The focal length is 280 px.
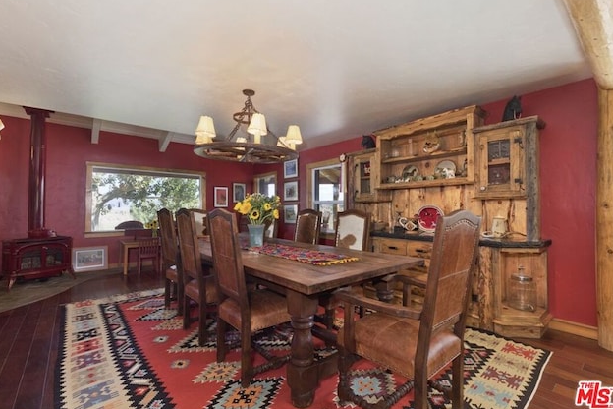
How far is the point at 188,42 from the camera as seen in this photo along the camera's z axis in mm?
2022

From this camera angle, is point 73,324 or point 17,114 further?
point 17,114

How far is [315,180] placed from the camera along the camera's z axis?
544cm

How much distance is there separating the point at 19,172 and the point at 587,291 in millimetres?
7327

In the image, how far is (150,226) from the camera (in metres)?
5.20

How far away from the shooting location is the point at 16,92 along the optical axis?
2945mm

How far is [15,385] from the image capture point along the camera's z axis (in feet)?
5.71

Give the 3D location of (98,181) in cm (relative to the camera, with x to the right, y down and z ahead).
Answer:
(-371, -41, 502)

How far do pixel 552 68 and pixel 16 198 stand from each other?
22.7ft

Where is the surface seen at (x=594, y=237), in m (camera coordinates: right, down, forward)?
(2.52, 0.29, 2.41)

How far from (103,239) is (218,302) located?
4286 millimetres

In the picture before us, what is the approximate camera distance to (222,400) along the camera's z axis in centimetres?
161

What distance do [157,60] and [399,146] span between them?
9.81 ft

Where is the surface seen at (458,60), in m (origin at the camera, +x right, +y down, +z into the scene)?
(1.22, -1.15, 2.23)

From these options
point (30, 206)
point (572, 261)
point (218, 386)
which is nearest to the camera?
point (218, 386)

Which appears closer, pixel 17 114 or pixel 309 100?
pixel 309 100

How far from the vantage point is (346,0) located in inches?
62.6

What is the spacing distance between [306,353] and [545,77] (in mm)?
3022

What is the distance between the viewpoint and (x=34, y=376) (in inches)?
72.9

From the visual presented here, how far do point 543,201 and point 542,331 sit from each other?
1207mm

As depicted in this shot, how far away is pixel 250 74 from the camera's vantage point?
2.51 meters

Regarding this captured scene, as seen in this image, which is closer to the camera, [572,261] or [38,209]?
[572,261]

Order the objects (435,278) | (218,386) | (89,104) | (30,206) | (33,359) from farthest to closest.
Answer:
(30,206)
(89,104)
(33,359)
(218,386)
(435,278)
